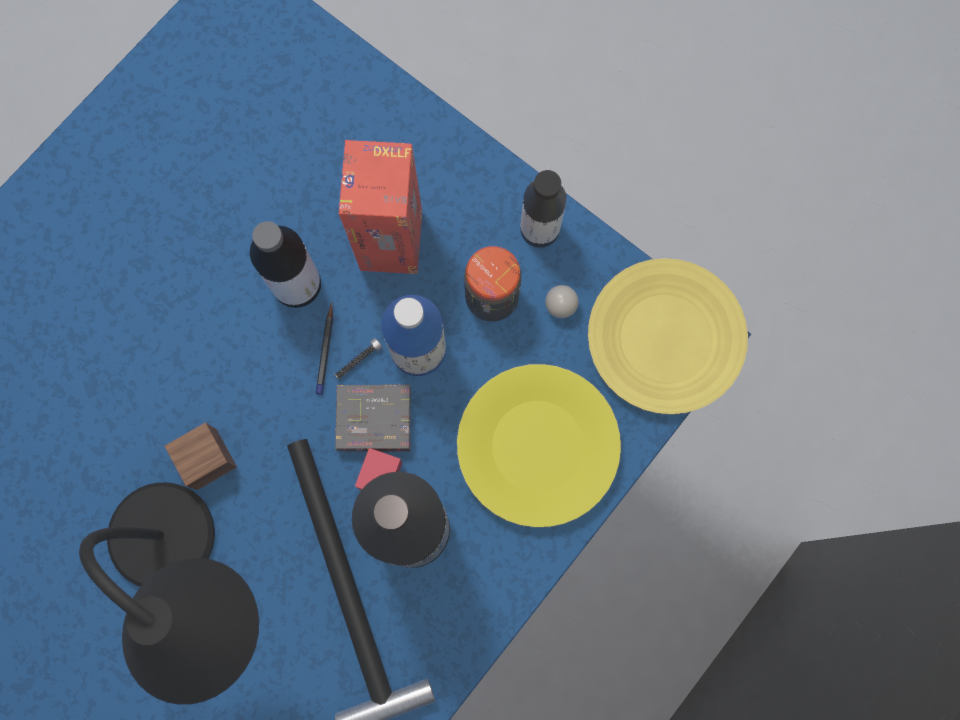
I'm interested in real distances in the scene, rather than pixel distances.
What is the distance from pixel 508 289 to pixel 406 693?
18.27 inches

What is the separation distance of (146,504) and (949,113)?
1.82 meters

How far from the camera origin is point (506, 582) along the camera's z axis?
4.088ft

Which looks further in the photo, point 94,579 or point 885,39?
point 885,39

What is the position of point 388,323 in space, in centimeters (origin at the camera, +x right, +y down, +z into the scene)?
(-9.9, -3.9, 116.2)

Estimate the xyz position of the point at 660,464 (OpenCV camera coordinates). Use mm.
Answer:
(351, 203, 2093)

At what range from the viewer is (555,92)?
2252 mm

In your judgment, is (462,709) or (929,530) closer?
(929,530)

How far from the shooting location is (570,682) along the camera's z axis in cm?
201.0

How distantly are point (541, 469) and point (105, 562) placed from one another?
1.702 feet

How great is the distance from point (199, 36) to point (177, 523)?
0.62m

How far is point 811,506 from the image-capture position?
6.812 ft

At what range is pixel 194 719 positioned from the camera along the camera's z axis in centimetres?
121.5

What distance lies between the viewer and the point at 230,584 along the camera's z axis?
98.0 cm

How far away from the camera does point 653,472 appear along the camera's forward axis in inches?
82.27

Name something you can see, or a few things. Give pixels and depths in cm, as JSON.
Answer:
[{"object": "box", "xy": [381, 205], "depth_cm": 111.9}, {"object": "pencil", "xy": [324, 351], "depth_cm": 129.3}]

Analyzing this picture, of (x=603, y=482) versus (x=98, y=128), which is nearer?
(x=603, y=482)

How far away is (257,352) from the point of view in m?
1.30
